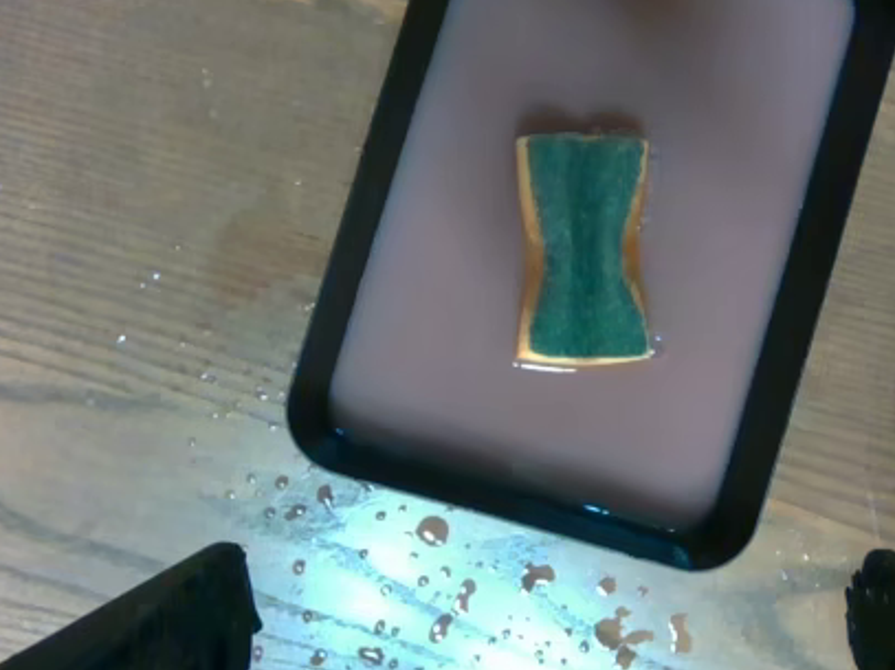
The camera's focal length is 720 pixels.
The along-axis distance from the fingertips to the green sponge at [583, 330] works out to 7.3 in.
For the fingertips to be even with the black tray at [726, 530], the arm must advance 6.8 in.
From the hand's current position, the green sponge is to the right.
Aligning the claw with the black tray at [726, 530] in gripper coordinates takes 3.0 in right and 5.7 in down.
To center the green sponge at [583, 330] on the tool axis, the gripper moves 0.5 in right and 2.1 in down.
